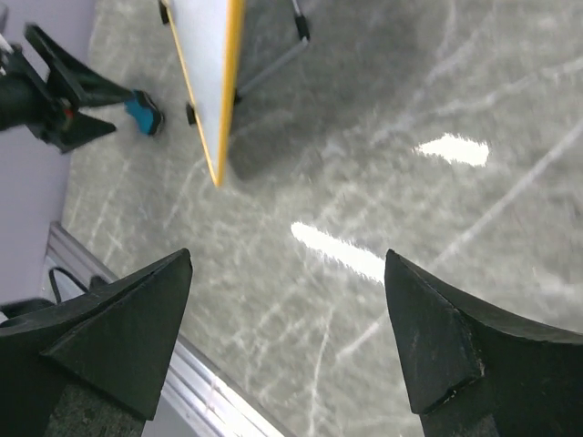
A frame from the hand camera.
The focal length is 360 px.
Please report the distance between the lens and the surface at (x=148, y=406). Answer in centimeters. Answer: 11.0
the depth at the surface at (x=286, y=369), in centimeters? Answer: 37.5
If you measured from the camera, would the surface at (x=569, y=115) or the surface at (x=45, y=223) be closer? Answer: surface at (x=569, y=115)
